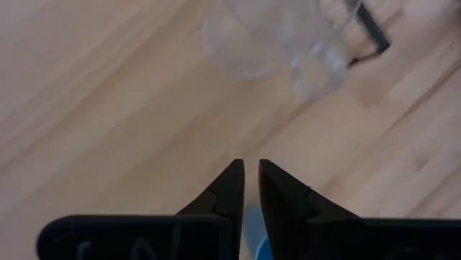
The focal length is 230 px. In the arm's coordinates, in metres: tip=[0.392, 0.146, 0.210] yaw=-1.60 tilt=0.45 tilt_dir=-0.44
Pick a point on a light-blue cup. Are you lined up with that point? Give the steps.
Light-blue cup: at (250, 216)
Going straight down, the gripper lands at: (227, 162)
Offset right in the image ~ 0.058 m
Offset up in the image ~ -0.086 m
Image right, in the arm's axes = (cos(yaw), sin(yaw)) = (cos(-1.60), sin(-1.60)) = (-0.029, -1.000)
Image up, in the arm's axes = (-sin(yaw), cos(yaw)) = (1.000, -0.029)
Move = offset right * image right + offset up * image up = 0.058 * (-0.029, -1.000) + (-0.086) * (1.000, -0.029) = (-0.088, -0.056) m
Target = tip + move = (0.392, 0.146) + (-0.088, -0.056) = (0.304, 0.090) m
Length of the move = sqrt((-0.088)**2 + (-0.056)**2) = 0.104 m
Lined up (within 0.02 m)? 0.104 >= 0.02, so no
